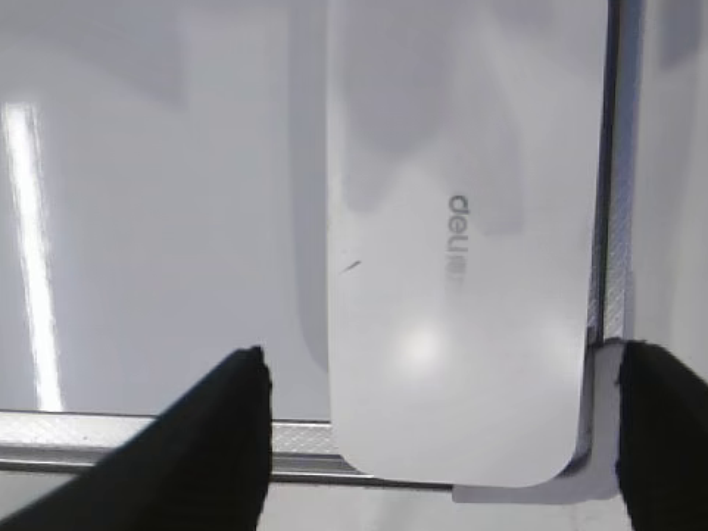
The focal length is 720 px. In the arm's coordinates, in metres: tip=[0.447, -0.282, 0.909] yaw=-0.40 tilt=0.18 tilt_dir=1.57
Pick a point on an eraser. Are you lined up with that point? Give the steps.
Eraser: at (459, 208)
Going straight down, the gripper lands at: (451, 297)
Error right in the image ~ 0.001 m
Error up in the image ~ 0.021 m
Image right, in the arm's axes = (cos(yaw), sin(yaw)) = (cos(-0.40), sin(-0.40)) = (0.921, -0.389)
Image up, in the arm's axes = (-sin(yaw), cos(yaw)) = (0.389, 0.921)
Move = error right * image right + error up * image up = 0.001 * (0.921, -0.389) + 0.021 * (0.389, 0.921) = (0.009, 0.019) m
Goal = tip + move = (0.447, -0.282) + (0.009, 0.019) = (0.456, -0.263) m
Distance to move = sqrt(0.009**2 + 0.019**2) = 0.021 m
Lined up (within 0.02 m)? 0.021 >= 0.02, so no
